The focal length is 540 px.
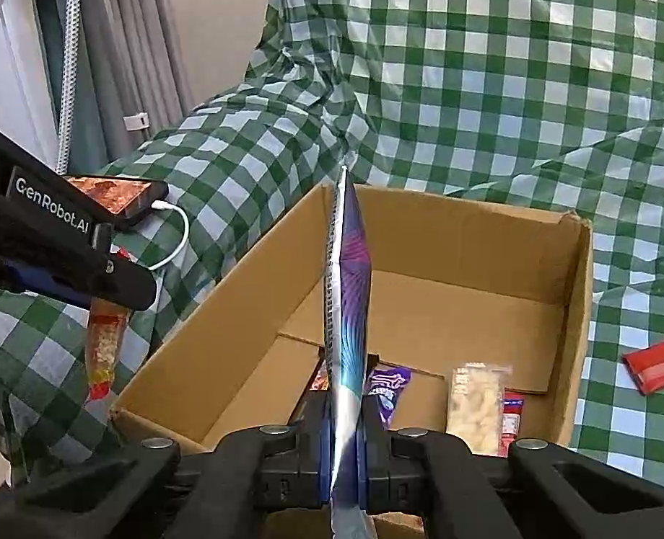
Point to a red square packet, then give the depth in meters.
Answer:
(662, 364), 0.438 meters

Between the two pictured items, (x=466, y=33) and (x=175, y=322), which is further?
(x=466, y=33)

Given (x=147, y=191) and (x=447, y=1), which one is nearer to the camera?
(x=147, y=191)

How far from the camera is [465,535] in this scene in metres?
0.061

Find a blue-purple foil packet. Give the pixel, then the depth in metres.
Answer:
(348, 295), 0.125 metres

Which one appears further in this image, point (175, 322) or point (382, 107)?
point (382, 107)

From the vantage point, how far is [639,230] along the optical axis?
23.63 inches

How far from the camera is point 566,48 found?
635mm

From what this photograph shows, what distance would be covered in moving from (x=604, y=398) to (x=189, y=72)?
1.072m

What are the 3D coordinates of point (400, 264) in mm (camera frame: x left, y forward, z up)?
(-73, 570, 5)

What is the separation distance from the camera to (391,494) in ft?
0.292

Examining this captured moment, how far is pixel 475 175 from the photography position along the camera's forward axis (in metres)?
0.724

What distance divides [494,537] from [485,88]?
2.396 feet

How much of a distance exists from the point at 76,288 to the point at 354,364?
9.6cm

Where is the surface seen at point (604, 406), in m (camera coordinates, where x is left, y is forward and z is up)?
(-0.240, 0.423, -0.121)

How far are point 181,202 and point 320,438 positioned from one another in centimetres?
47.1

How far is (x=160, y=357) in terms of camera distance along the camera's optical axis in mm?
365

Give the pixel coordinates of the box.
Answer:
(578,302)

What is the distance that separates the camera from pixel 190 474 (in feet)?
0.282

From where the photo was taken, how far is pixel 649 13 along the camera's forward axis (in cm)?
56.9
